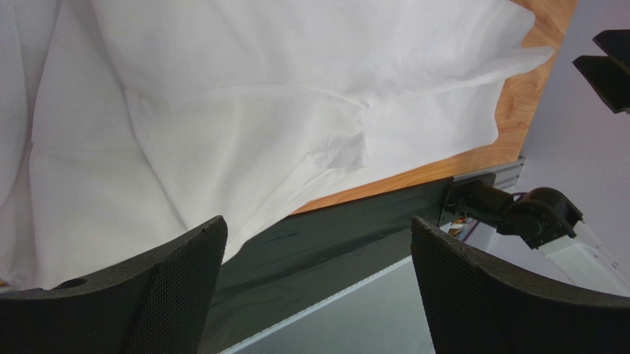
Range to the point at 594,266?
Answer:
The depth is 42.3 centimeters.
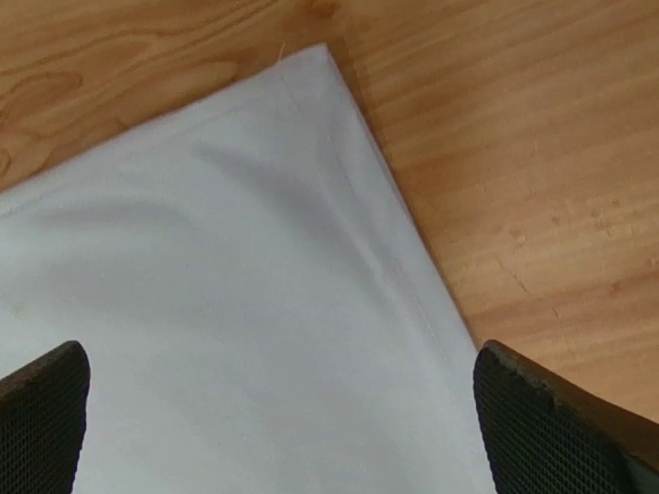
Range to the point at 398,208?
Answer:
The depth is 23.5 centimeters.
